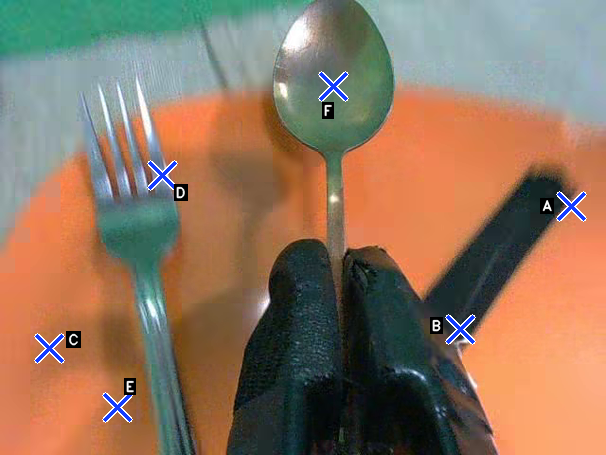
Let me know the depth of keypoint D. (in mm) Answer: 131
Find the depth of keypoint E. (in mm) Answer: 105
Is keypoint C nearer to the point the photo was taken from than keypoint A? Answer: Yes.
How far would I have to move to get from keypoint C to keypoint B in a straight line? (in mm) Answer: 122
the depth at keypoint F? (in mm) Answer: 124
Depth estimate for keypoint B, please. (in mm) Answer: 119
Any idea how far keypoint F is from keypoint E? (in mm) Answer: 114
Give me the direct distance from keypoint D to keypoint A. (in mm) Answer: 145
